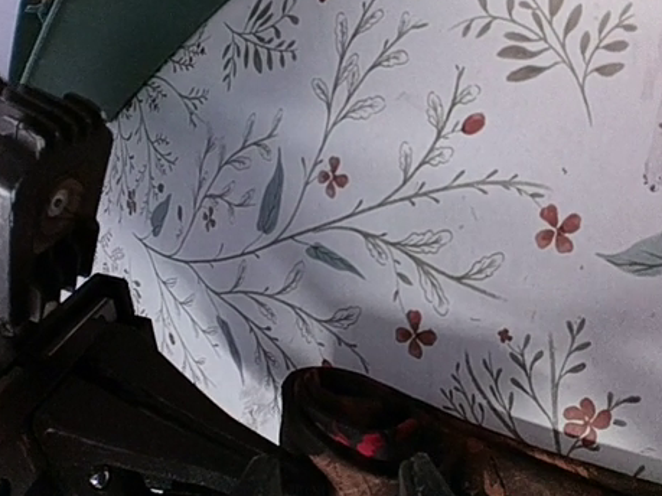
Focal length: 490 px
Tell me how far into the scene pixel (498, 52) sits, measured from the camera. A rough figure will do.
roughly 124 mm
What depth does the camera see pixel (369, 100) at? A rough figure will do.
roughly 160 mm
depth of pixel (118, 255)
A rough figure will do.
roughly 333 mm
